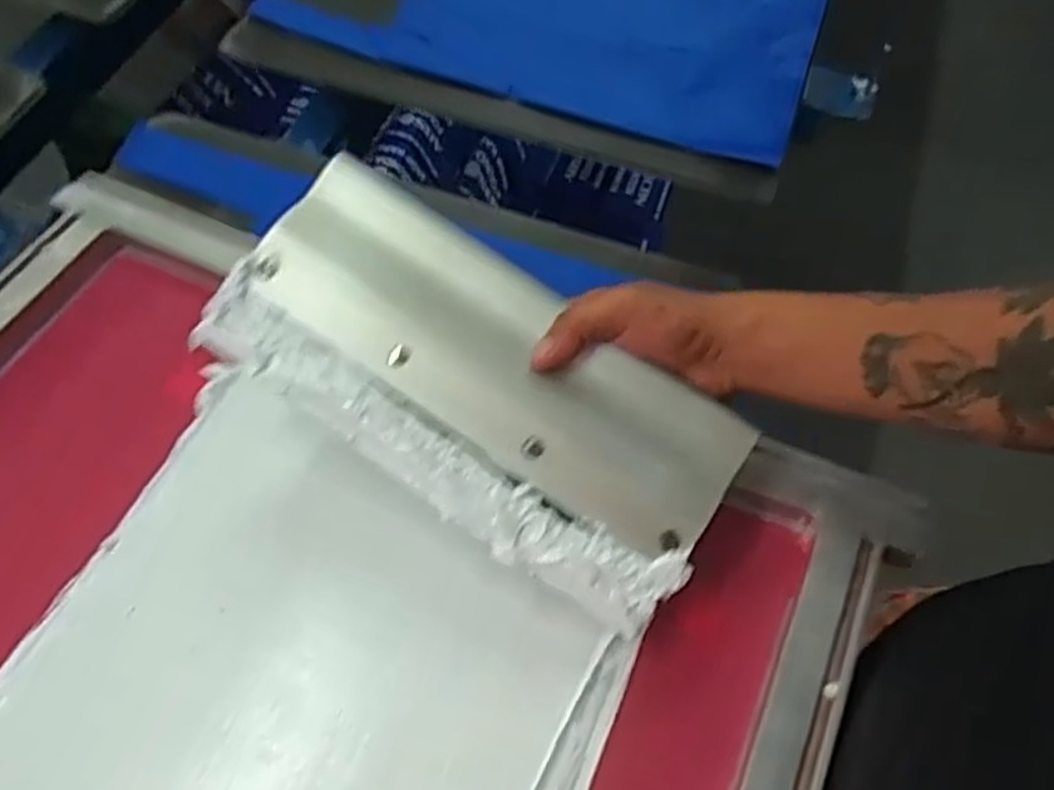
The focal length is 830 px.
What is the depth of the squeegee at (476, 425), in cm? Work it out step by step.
Edge pixels: (239, 262), (690, 575)
True size ≈ 32.1 cm
Apparent size = √((690 - 239)² + (575 - 262)²) = 549 px
Distance = focal length · true size / apparent size = 830 · 32.1 / 549 = 48.5 cm
